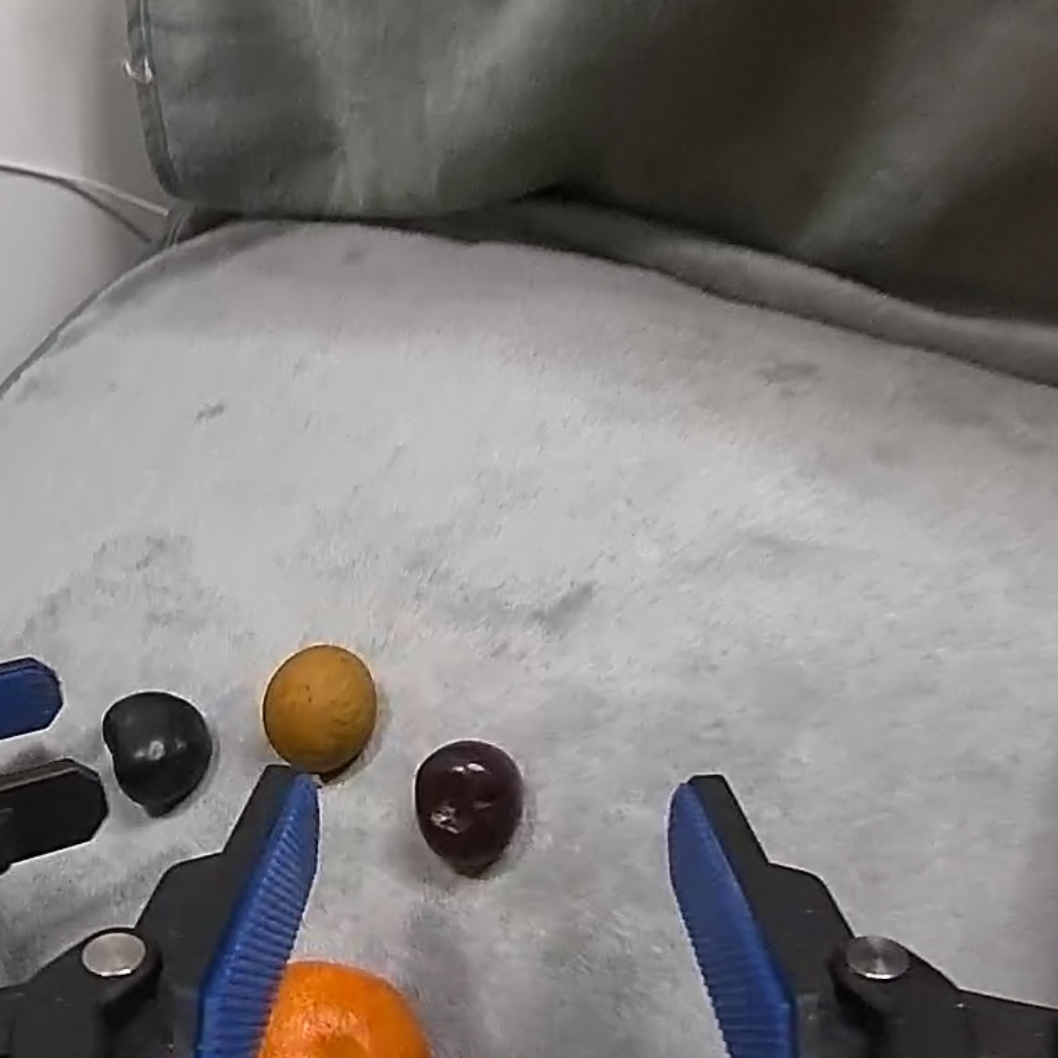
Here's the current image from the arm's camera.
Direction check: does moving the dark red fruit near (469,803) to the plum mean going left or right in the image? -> left
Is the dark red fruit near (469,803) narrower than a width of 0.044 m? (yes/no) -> yes
